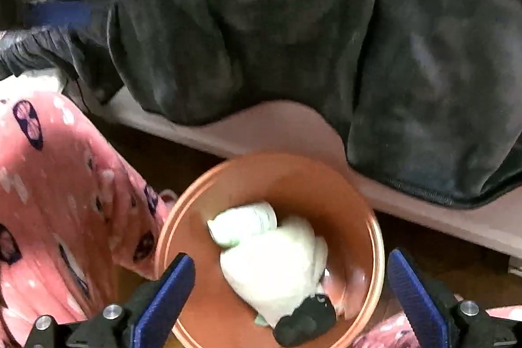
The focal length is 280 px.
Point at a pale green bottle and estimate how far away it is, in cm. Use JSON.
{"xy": [245, 225], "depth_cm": 34.4}
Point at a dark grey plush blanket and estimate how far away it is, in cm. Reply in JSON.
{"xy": [379, 29], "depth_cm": 12.2}
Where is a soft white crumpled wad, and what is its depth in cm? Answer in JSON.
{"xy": [276, 274], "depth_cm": 31.4}
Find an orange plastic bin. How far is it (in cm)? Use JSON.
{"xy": [352, 216], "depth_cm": 29.2}
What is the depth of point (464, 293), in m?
0.414
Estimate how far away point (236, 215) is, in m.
0.348
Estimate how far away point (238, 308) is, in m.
0.353
